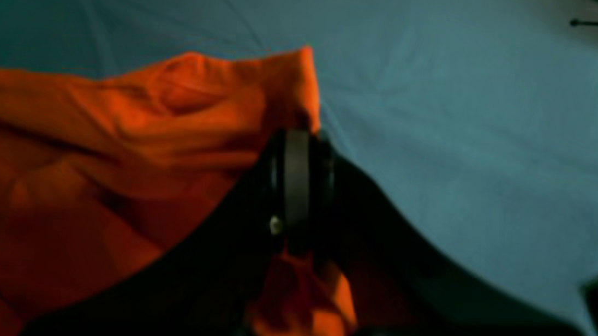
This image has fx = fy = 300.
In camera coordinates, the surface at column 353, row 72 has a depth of 24.4 centimeters.
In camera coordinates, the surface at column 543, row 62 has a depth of 23.2 centimeters.
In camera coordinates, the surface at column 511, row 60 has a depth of 23.4 centimeters.
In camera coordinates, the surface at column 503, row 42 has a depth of 23.9 centimeters.
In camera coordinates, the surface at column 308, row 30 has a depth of 25.8 centimeters.
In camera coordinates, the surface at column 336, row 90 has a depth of 24.1 centimeters.
